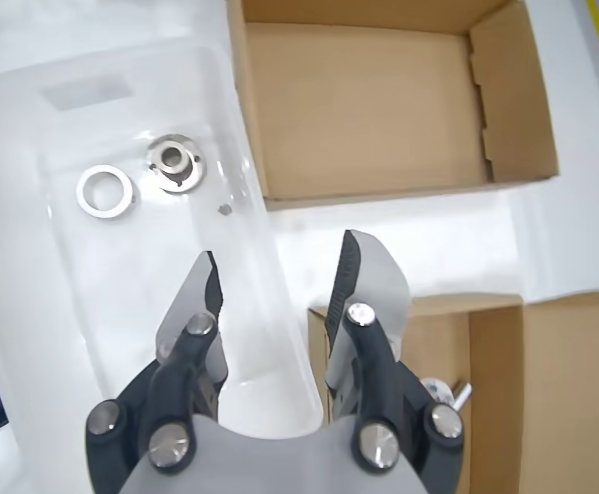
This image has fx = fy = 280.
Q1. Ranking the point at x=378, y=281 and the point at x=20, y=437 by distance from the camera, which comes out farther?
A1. point at x=20, y=437

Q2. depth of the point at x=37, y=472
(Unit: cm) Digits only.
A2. 23.5

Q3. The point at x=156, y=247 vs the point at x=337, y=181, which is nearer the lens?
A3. point at x=156, y=247

